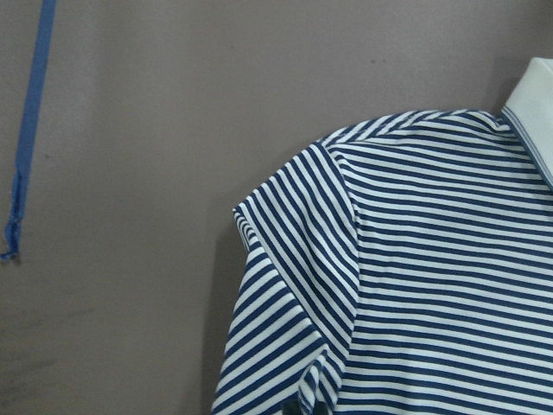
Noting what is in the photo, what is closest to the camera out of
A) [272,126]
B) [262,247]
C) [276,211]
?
[262,247]

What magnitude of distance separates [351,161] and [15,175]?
0.657ft

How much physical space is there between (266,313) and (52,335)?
12.6cm

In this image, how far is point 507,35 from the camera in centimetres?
26.5

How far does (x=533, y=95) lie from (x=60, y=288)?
0.29 meters

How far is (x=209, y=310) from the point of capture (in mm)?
227

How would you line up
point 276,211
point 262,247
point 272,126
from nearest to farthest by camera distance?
1. point 262,247
2. point 276,211
3. point 272,126

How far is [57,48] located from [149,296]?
0.17m

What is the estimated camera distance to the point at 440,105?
0.833 ft

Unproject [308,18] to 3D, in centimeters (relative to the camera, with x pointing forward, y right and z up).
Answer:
(26.5, 2.0, 12.6)

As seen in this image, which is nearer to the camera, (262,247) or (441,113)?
(262,247)

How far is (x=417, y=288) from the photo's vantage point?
22.5cm

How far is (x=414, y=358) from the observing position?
21.3 centimetres

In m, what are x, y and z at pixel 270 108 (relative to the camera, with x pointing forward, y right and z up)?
(0.252, -0.004, 0.063)

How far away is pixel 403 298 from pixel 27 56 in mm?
275

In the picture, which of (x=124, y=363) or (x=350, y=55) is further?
(x=350, y=55)

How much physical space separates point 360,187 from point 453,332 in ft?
0.31

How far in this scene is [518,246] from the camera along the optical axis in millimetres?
229

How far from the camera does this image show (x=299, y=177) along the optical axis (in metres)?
0.23

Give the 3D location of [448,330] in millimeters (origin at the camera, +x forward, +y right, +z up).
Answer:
(218, 93, -66)

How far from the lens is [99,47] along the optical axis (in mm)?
257

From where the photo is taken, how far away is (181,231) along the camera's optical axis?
0.772 ft

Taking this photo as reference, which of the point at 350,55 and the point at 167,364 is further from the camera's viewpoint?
the point at 350,55
